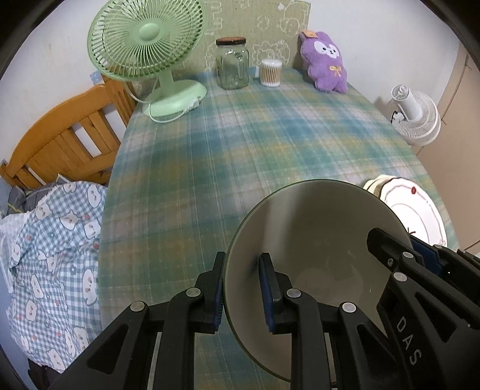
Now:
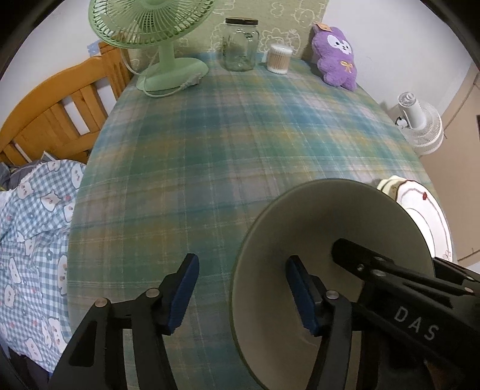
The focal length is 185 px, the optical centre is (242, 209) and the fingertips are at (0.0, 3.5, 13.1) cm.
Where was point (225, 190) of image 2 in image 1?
[229, 204]
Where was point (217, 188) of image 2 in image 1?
[222, 202]
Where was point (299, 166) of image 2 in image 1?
[291, 177]
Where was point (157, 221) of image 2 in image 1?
[176, 233]
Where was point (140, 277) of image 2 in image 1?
[164, 279]
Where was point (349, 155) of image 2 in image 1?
[339, 160]
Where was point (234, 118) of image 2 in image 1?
[233, 138]
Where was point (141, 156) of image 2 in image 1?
[156, 179]
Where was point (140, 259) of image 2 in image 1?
[163, 264]
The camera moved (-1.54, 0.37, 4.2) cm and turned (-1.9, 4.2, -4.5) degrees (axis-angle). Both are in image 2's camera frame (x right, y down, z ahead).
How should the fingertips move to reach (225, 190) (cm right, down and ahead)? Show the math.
In image 1: (229, 204)
Lens distortion: small
Corrected for the turn = (229, 204) rotated by (1.9, -4.2, 4.5) degrees = (216, 196)
Disparity in x = 216 − 225 = -9 px, too small to triangulate
Estimated depth ≈ 20.0 cm
Right of the camera = (x − centre x) × depth ÷ focal length = (225 − 242) × 20.0 ÷ 185 = -1.8 cm
Down from the camera = (y − centre y) × depth ÷ focal length = (190 − 209) × 20.0 ÷ 185 = -2.1 cm
From the fingertips = (right, down, depth) − fingertips = (-1.8, -2.1, 20.0) − (0.0, 3.5, 13.1) = (-1.8, -5.6, 6.9) cm
Between the fingers? no
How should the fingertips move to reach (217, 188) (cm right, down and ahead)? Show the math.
In image 1: (222, 202)
Lens distortion: small
Corrected for the turn = (222, 202) rotated by (1.9, -4.2, 4.5) degrees = (209, 194)
Disparity in x = 209 − 217 = -8 px, too small to triangulate
Estimated depth ≈ 20.1 cm
Right of the camera = (x − centre x) × depth ÷ focal length = (217 − 242) × 20.1 ÷ 185 = -2.7 cm
Down from the camera = (y − centre y) × depth ÷ focal length = (188 − 209) × 20.1 ÷ 185 = -2.3 cm
From the fingertips = (right, down, depth) − fingertips = (-2.7, -2.3, 20.1) − (0.0, 3.5, 13.1) = (-2.7, -5.8, 7.0) cm
Between the fingers? no
